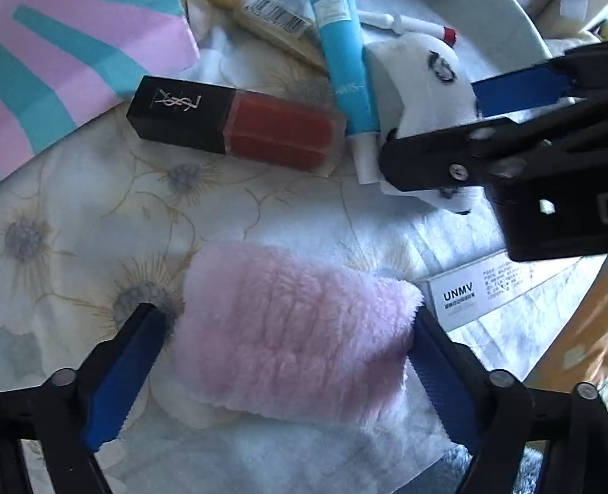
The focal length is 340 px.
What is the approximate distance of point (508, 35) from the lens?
159 mm

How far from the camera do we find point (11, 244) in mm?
101

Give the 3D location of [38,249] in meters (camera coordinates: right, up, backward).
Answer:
(-0.104, -0.002, -0.103)

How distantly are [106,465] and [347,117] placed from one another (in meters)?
0.167

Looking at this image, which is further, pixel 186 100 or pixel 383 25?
pixel 383 25

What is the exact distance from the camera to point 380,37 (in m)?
0.159

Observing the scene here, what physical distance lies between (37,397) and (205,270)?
63mm

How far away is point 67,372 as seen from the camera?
0.068m

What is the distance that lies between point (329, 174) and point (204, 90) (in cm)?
5.8

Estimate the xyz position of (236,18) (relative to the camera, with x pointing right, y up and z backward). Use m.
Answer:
(-0.032, 0.113, -0.138)

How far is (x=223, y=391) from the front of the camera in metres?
0.097

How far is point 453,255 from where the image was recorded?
0.133 metres

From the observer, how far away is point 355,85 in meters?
0.121

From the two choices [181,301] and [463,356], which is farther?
[181,301]

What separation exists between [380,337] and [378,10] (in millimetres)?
182

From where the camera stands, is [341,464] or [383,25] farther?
[383,25]

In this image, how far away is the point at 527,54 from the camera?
15.5cm

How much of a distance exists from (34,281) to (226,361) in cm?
8.4

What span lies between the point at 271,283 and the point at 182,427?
6.4cm

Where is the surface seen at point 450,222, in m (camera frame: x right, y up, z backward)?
(0.063, 0.010, -0.136)

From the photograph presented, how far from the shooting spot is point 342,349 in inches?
3.95
